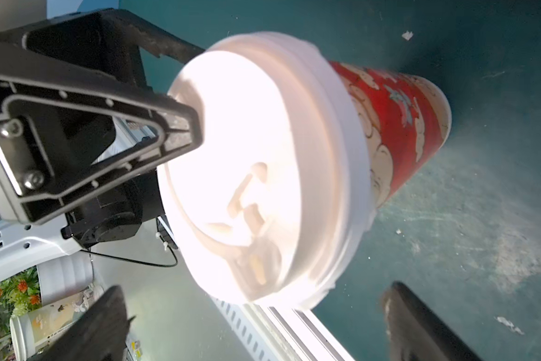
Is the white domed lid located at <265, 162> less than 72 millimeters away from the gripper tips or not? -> yes
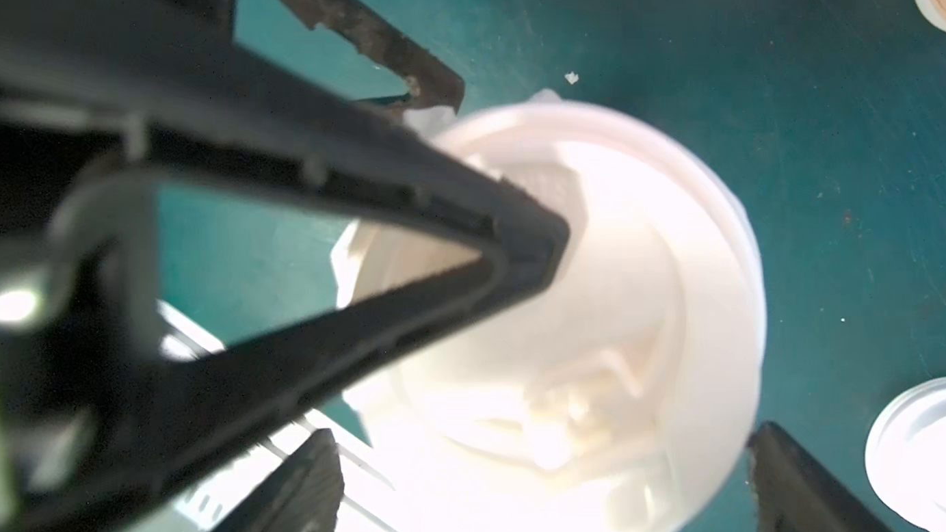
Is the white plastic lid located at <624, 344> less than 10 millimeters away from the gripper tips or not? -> no
